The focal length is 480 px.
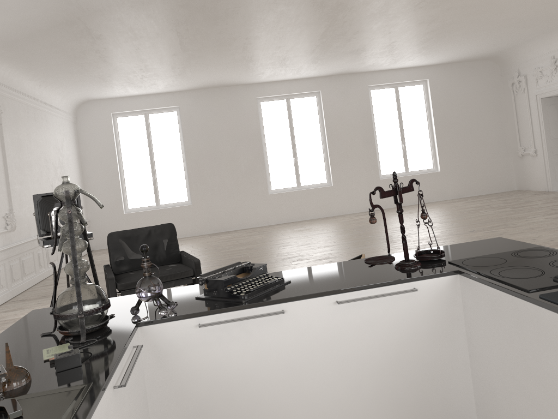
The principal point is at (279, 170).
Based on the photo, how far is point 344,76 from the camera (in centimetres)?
1327

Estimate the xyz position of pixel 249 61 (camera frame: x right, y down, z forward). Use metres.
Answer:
(-0.63, -2.33, 10.33)

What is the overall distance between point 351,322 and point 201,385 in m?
0.70

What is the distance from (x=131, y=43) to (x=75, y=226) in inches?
260

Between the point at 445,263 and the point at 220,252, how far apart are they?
727 centimetres

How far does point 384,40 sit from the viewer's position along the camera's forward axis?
9.97 m

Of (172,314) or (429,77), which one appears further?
(429,77)

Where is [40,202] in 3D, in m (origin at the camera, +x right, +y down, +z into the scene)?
(-2.74, 0.36, 5.53)

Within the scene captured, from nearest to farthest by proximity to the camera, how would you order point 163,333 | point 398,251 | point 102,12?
point 163,333, point 102,12, point 398,251

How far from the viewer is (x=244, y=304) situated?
6.91 ft

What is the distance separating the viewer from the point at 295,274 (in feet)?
8.47

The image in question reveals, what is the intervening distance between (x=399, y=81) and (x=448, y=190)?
11.1 feet

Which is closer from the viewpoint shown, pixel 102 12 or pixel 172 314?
pixel 172 314

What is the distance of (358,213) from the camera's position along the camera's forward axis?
13006 millimetres

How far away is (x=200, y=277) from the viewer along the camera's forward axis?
90.9 inches

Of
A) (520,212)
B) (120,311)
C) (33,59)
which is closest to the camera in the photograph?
(120,311)

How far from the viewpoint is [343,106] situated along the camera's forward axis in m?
13.3

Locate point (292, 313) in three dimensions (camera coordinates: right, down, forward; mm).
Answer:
(59, 631, 2129)

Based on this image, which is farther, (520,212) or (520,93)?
(520,93)

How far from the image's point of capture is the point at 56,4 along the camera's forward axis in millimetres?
5931

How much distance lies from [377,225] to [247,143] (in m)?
4.34

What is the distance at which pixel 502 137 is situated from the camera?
1387 centimetres

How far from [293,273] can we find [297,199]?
10457mm
